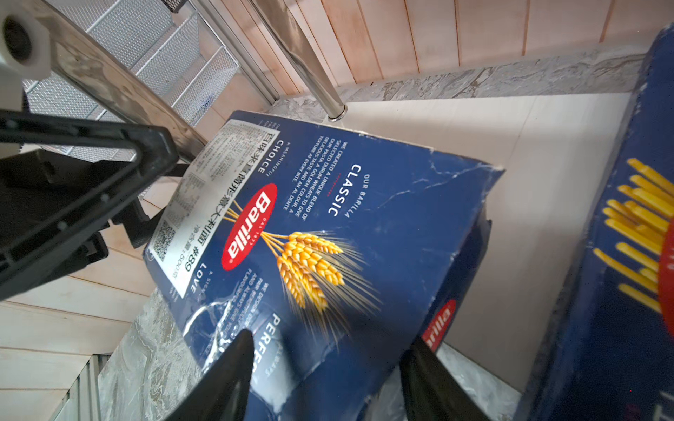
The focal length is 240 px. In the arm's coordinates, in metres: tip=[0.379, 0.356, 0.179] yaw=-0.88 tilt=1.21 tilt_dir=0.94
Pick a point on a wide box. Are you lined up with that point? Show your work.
Wide box: at (319, 240)
Going straight down, the gripper lands at: (317, 340)
Offset right in the image ≈ 0.007 m
Offset up in the image ≈ 0.035 m
Image right, in the arm's axes = (cos(yaw), sin(yaw)) = (cos(-0.88), sin(-0.88)) = (0.637, -0.771)
Image up, in the arm's axes = (-sin(yaw), cos(yaw)) = (0.771, 0.637)
Move = offset right · image right + offset up · image up = 0.007 · (0.637, -0.771) + 0.035 · (0.771, 0.637) = (0.031, 0.017) m
Goal = tip + move = (0.379, 0.356) + (0.031, 0.017) = (0.410, 0.373) m
Length of the move = √(0.031² + 0.017²) = 0.035 m
Lined up (within 0.02 m)? 0.035 ≥ 0.02, so no
